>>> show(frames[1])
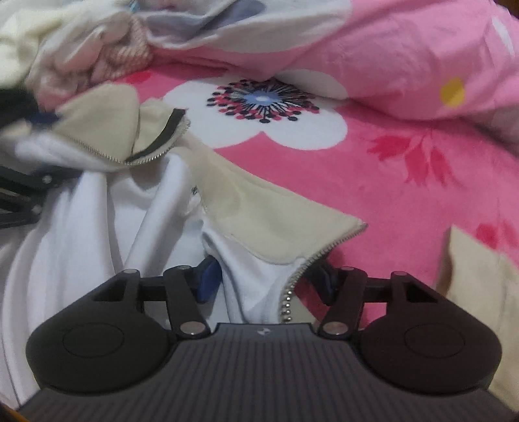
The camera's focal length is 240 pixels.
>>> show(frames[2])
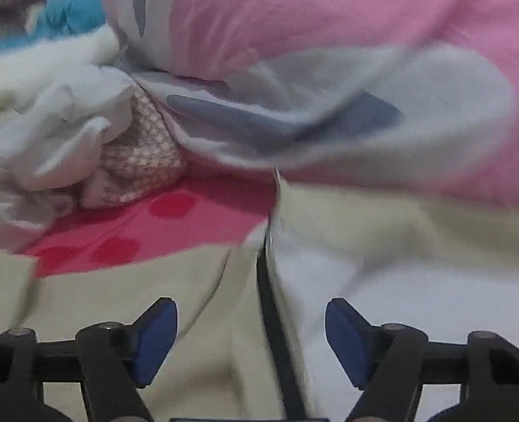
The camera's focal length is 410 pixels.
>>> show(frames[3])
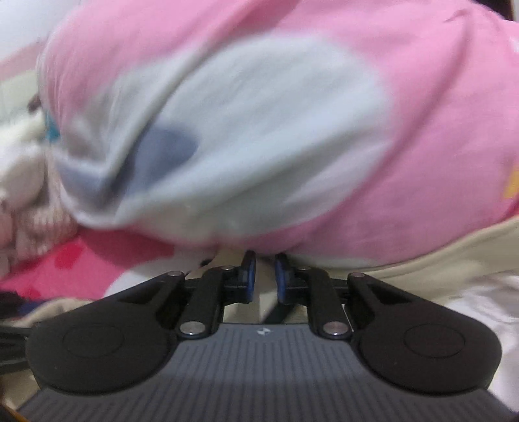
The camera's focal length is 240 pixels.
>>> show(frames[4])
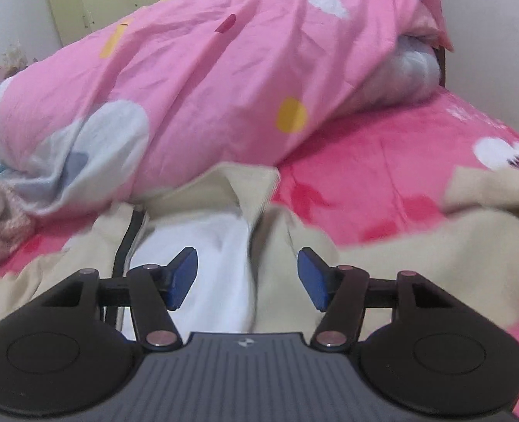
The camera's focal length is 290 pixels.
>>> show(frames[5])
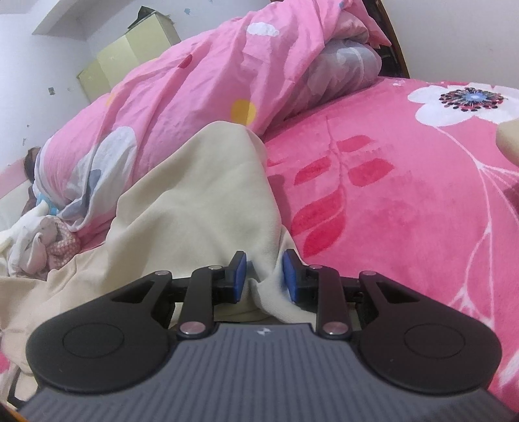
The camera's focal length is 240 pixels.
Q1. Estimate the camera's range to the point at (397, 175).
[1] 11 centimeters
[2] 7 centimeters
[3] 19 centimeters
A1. [3]

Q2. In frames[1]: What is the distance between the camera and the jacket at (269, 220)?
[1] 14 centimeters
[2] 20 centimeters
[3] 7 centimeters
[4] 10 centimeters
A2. [1]

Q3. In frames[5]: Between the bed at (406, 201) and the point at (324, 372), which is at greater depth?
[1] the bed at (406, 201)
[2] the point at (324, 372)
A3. [1]

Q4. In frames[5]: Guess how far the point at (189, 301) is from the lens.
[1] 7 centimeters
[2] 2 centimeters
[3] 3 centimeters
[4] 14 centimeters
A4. [1]

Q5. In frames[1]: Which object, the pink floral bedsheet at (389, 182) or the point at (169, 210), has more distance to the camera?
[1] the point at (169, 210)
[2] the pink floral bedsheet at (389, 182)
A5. [2]

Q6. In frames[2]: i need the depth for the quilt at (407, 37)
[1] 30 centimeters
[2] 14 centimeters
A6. [1]

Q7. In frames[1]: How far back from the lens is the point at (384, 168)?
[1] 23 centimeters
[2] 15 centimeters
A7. [1]

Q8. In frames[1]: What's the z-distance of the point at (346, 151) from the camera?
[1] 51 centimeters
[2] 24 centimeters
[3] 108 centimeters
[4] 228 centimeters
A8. [2]

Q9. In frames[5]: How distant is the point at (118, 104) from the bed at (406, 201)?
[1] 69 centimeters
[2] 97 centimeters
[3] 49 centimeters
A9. [3]

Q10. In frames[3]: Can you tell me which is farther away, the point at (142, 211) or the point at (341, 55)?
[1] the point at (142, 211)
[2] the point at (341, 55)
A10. [1]

